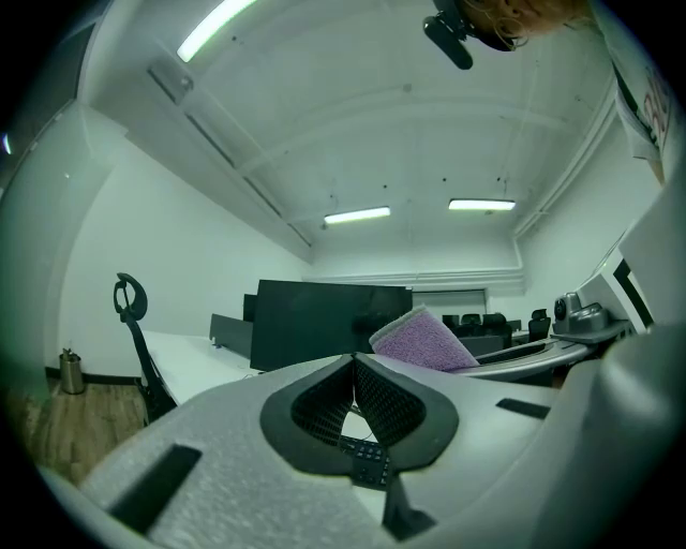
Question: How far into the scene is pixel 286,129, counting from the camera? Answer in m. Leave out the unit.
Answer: 1.81

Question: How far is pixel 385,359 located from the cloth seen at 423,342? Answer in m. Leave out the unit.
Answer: 0.03

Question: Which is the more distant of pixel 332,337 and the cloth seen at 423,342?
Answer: pixel 332,337

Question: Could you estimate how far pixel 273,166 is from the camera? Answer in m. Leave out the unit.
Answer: 2.37

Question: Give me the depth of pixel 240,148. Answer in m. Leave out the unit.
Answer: 2.06

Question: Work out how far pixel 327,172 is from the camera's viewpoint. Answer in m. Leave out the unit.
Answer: 2.56

